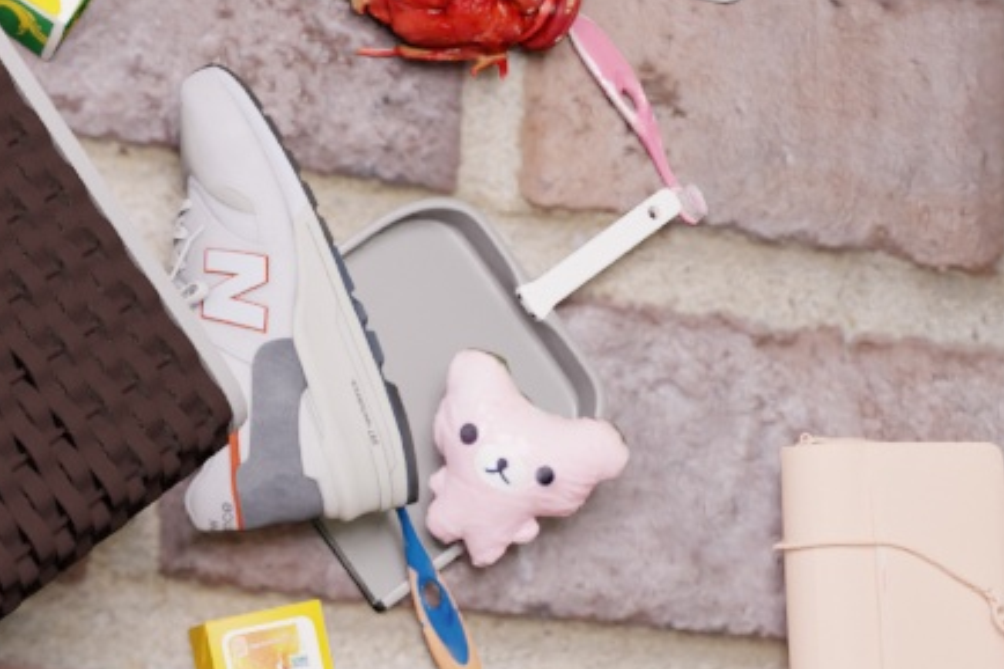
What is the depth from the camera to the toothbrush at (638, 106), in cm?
115.2
